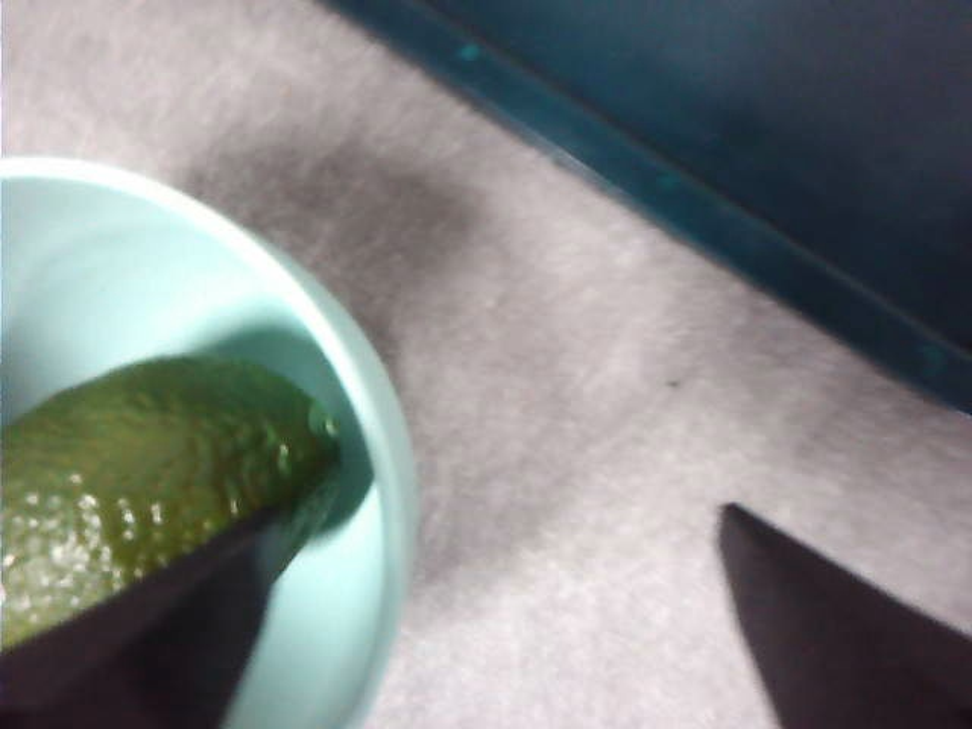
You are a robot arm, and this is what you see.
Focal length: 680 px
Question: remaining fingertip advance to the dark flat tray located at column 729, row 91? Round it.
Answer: Approximately 4 cm

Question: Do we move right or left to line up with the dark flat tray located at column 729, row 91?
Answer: Right

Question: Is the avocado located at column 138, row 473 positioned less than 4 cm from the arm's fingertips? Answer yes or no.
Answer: No

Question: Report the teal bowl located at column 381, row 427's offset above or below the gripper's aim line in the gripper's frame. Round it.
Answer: Up: 3 cm

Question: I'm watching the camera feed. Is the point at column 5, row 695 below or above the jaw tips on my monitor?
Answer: Below

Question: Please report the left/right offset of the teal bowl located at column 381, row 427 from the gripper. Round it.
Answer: Left: 2 cm

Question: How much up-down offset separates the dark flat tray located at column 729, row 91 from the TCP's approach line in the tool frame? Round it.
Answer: Up: 7 cm

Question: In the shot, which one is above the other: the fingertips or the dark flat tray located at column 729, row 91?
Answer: The dark flat tray located at column 729, row 91

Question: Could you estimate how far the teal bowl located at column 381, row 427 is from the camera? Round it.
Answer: Approximately 10 cm

